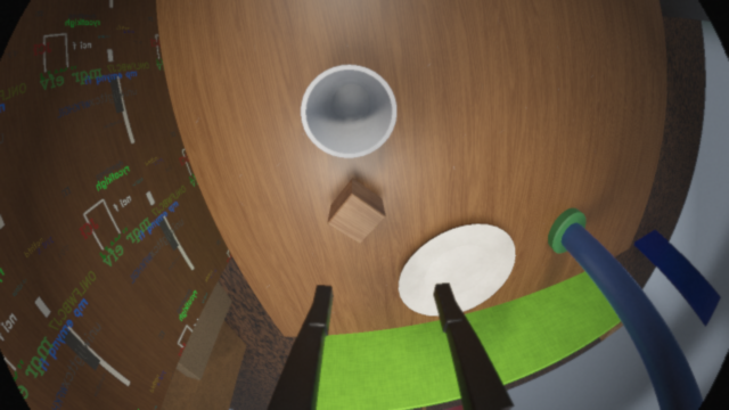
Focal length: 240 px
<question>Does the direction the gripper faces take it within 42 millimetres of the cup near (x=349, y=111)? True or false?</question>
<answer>False.</answer>
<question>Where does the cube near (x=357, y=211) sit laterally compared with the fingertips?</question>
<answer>Left: 2.0 centimetres.</answer>
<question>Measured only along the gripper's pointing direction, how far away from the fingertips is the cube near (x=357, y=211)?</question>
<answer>Approximately 12.6 centimetres.</answer>
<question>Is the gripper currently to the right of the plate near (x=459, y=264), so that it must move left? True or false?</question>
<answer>False.</answer>
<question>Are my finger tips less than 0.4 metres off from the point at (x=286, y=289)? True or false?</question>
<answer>True.</answer>
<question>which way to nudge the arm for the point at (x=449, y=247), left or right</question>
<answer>Right.</answer>
